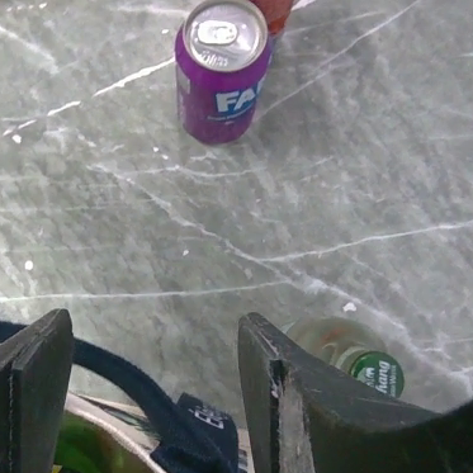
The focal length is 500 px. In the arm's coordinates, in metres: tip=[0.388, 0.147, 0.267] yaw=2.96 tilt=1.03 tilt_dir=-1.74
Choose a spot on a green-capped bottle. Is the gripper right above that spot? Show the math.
Green-capped bottle: at (355, 359)
Going straight down, the gripper lands at: (180, 328)
Gap right in the picture ≈ 0.087 m
Gap up in the picture ≈ -0.016 m
Picture right, in the arm's axes = (cos(yaw), sin(yaw)) = (cos(2.96), sin(2.96)) = (-0.984, 0.181)
Picture up, in the arm's axes = (-sin(yaw), cos(yaw)) = (-0.181, -0.984)
Move = gap right × picture right + gap up × picture up = 0.087 × (-0.984, 0.181) + (-0.016) × (-0.181, -0.984) = (-0.083, 0.031) m
Goal = tip + move = (0.388, 0.147) + (-0.083, 0.031) = (0.305, 0.178) m
Distance to move = √((-0.083)² + 0.031²) = 0.089 m
Lined up (within 0.02 m)? 0.089 ≥ 0.02, so no
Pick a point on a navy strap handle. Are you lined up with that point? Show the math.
Navy strap handle: at (198, 448)
Going straight down, the gripper lands at: (180, 328)
Gap right in the picture ≈ 0.010 m
Gap up in the picture ≈ -0.045 m
Picture right, in the arm's axes = (cos(yaw), sin(yaw)) = (cos(2.96), sin(2.96)) = (-0.984, 0.181)
Picture up, in the arm's axes = (-sin(yaw), cos(yaw)) = (-0.181, -0.984)
Move = gap right × picture right + gap up × picture up = 0.010 × (-0.984, 0.181) + (-0.045) × (-0.181, -0.984) = (-0.002, 0.046) m
Goal = tip + move = (0.388, 0.147) + (-0.002, 0.046) = (0.386, 0.193) m
Distance to move = √((-0.002)² + 0.046²) = 0.046 m
Lined up (within 0.02 m)? 0.046 ≥ 0.02, so no
